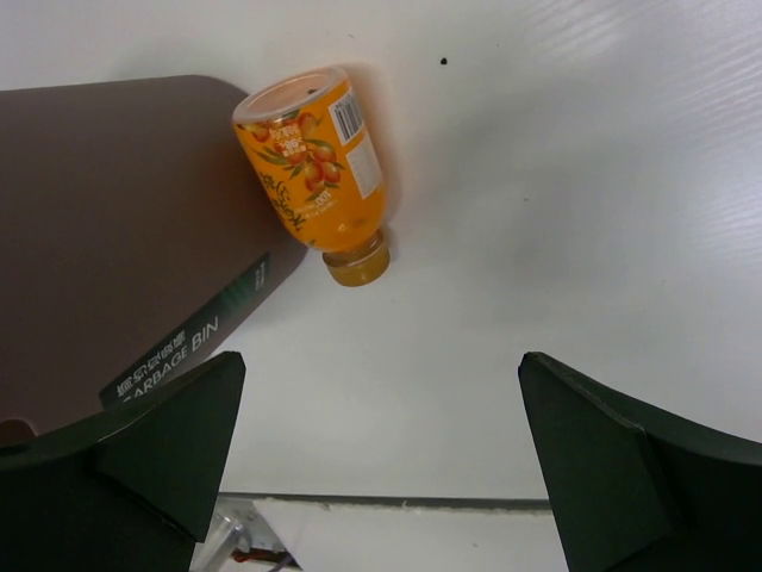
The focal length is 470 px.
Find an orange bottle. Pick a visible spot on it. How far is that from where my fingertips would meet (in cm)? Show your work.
Where the fingertips would meet: at (380, 360), depth ≈ 14.9 cm
Orange bottle: at (303, 131), depth ≈ 21.5 cm
Ahead = object depth - fingertip depth = 21.5 - 14.9 = 6.6 cm
Right of the fingertips ≈ -3.7 cm
Down from the fingertips ≈ -9.5 cm
Total distance = √(ahead² + right² + down²) = √(6.6² + (-3.7)² + (-9.5)²) = 12.1 cm
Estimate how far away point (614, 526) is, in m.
0.089
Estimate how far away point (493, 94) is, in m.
0.238
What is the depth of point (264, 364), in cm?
43.4
